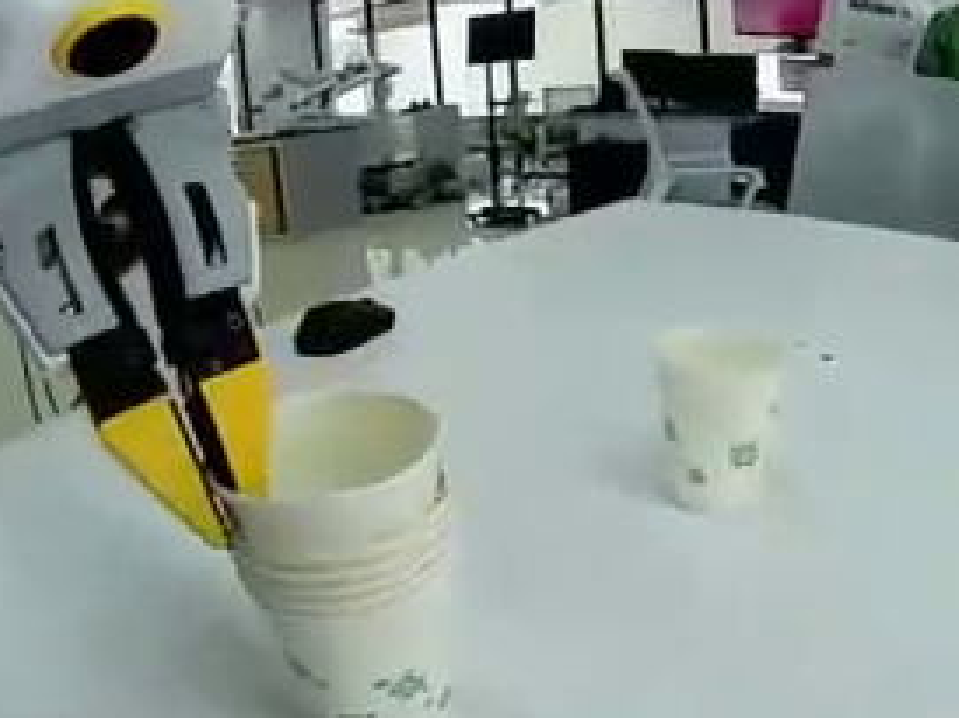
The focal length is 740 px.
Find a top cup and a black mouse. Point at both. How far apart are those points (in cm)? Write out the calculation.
Top cup: at (344, 513), depth ≈ 19.1 cm
Black mouse: at (334, 327), depth ≈ 65.6 cm
Gap in the image plane ≈ 13.3 cm
Depth gap = 65.6 - 19.1 = 46.5 cm
Straight-line distance = √(gap in the image plane² + depth gap²) = √(13.3² + 46.5²) = 48.4 cm
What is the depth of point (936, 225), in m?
1.096
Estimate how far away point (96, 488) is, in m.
0.452
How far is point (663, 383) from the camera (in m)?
0.364
